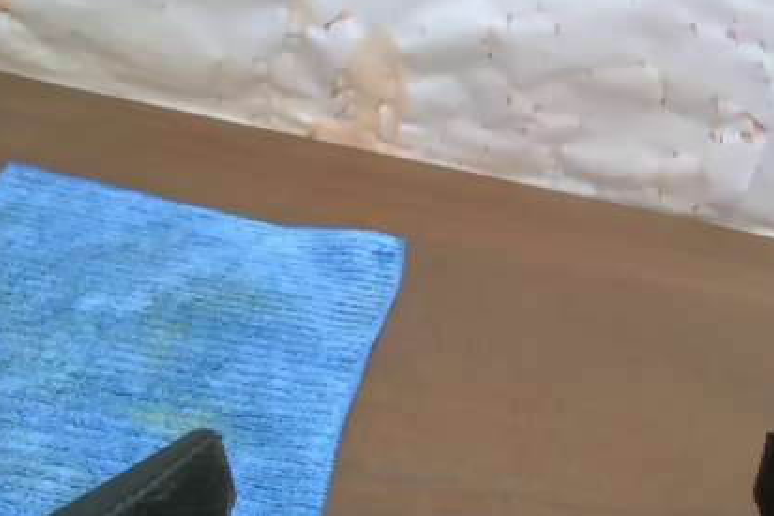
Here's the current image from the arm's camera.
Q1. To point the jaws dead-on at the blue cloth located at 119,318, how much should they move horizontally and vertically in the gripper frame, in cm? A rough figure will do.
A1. left by 22 and down by 12

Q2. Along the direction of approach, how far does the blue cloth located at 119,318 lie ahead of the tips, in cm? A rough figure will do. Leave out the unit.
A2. 20

